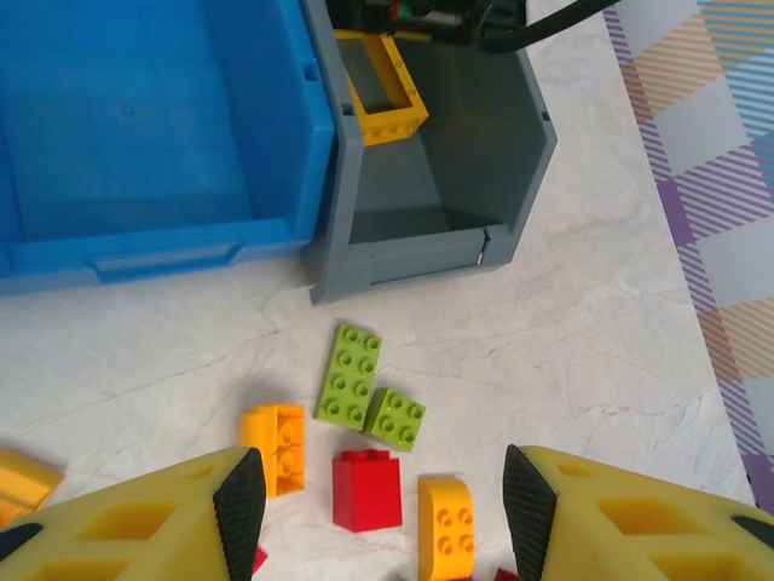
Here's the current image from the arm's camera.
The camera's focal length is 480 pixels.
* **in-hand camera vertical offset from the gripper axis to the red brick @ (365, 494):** down 15.1cm
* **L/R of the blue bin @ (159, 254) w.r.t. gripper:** left
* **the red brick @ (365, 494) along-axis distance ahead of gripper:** 12.5cm
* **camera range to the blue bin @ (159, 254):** 23.3cm
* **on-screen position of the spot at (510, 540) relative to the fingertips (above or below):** below
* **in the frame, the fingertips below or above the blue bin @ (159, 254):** below
